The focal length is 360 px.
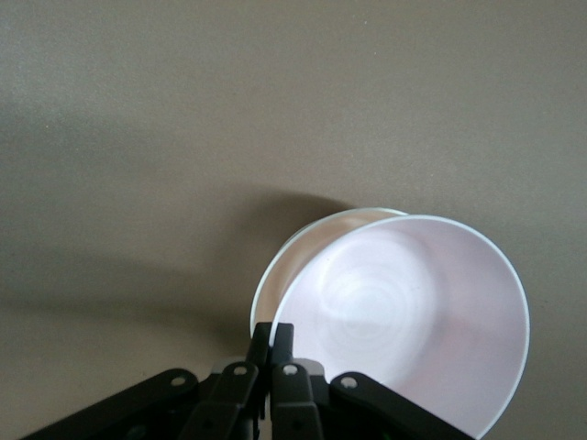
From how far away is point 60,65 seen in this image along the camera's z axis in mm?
177

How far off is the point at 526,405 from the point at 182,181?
29.2 centimetres

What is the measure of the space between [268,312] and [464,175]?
0.484 ft

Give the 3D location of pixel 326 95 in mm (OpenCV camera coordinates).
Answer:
(17, -73, 201)

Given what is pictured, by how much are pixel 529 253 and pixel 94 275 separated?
275mm

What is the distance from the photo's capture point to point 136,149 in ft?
0.622

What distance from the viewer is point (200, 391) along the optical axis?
0.369 ft

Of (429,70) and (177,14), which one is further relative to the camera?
(429,70)

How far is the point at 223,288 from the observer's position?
0.210m

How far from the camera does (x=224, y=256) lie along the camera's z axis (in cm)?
20.7

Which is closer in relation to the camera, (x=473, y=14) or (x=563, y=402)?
(x=473, y=14)

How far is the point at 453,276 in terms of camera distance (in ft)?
0.607

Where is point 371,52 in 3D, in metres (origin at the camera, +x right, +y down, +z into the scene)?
(0.043, -0.097, 0.201)

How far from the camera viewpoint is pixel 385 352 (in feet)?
0.665

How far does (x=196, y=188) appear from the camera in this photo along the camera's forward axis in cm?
19.8

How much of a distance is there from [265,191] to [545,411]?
0.882ft

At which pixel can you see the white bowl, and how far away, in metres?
(291, 256), 0.199 metres

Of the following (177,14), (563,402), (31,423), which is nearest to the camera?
(177,14)
